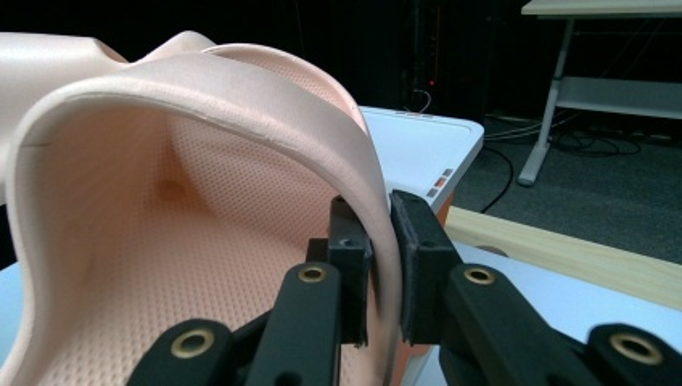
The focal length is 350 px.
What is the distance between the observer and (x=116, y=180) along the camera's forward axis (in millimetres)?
129

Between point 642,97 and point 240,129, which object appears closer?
point 240,129

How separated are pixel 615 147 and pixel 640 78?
0.354 metres

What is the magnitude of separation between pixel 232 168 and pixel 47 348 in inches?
3.80

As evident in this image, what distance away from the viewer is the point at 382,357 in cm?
8.9

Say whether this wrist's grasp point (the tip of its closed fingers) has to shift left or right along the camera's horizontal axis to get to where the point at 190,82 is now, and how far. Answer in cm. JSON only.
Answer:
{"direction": "left", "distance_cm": 4.2}

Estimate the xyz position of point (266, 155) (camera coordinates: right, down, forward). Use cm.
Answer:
(-3.6, -1.8, 16.9)

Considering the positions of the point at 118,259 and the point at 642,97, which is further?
the point at 642,97

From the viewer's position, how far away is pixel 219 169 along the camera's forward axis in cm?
17.2

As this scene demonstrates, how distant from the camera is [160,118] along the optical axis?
0.491 feet

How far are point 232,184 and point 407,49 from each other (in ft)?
5.747

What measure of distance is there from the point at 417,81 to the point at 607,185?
1028 millimetres

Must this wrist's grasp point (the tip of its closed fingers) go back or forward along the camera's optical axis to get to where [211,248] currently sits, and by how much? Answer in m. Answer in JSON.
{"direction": "forward", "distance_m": 0.050}

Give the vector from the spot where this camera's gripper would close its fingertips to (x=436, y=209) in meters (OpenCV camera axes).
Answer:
(0.050, 0.004, 0.103)

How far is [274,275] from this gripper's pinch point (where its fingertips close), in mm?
67

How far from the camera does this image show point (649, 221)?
134.4cm

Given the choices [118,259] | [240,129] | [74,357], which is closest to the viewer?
[240,129]

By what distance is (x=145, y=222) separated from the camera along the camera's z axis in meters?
0.160

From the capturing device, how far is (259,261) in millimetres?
162

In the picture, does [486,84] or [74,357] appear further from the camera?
[486,84]

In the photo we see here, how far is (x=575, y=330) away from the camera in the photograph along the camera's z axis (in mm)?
316

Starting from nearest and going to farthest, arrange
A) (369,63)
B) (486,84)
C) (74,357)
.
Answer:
(74,357) → (486,84) → (369,63)

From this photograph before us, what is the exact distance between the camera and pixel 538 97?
200.6 cm

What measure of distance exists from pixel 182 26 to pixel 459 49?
1.177m

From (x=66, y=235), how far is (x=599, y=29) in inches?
80.08

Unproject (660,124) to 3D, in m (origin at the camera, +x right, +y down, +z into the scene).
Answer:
(1.616, -0.345, 1.756)

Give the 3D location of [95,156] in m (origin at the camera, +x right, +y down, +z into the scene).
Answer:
(-0.075, -0.011, 0.107)
